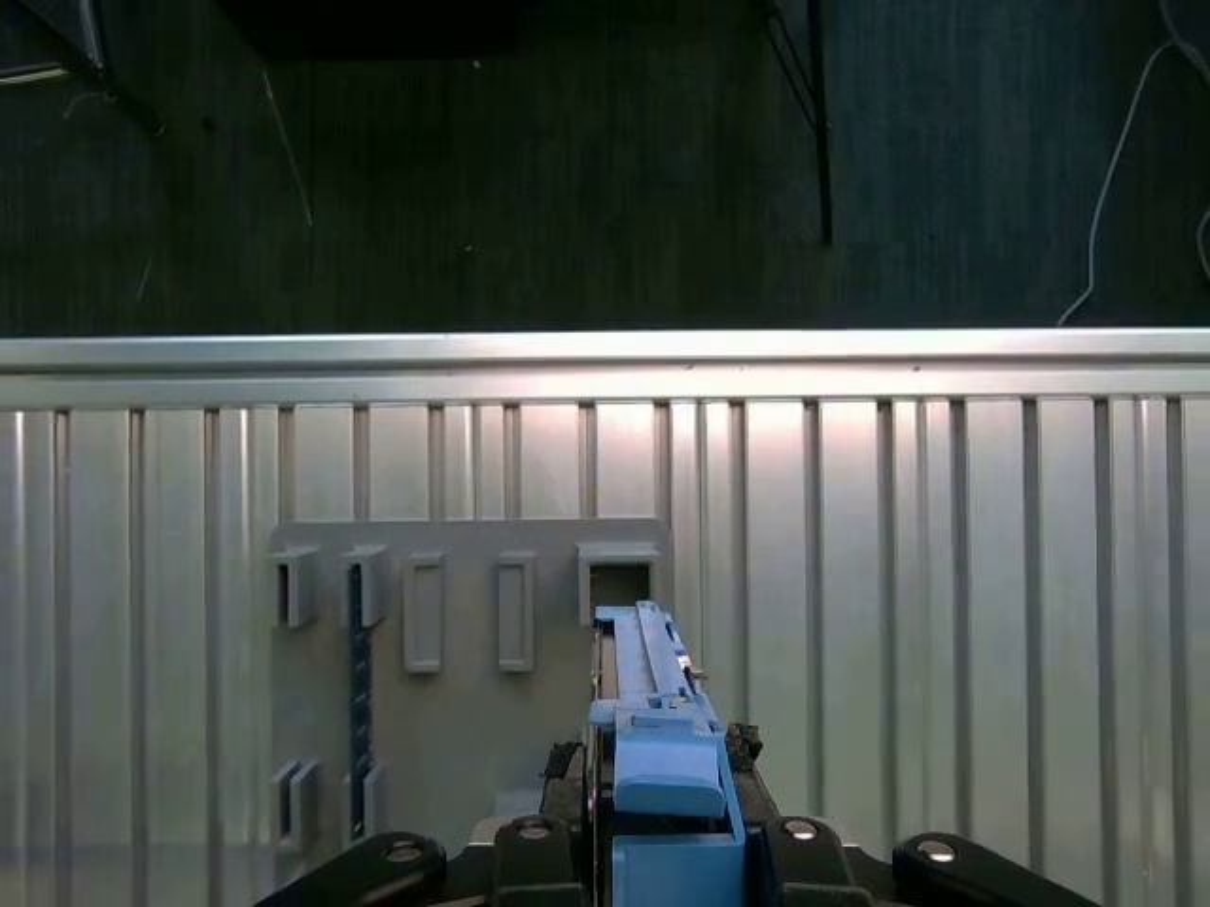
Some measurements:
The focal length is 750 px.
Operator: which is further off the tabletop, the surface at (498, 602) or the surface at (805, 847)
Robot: the surface at (805, 847)
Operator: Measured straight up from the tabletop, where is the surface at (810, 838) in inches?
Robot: around 11.3 in
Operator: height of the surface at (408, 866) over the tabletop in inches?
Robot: around 11.6 in
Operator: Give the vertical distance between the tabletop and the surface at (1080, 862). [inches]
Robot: around 0.0 in
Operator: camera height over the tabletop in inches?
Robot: around 15.5 in
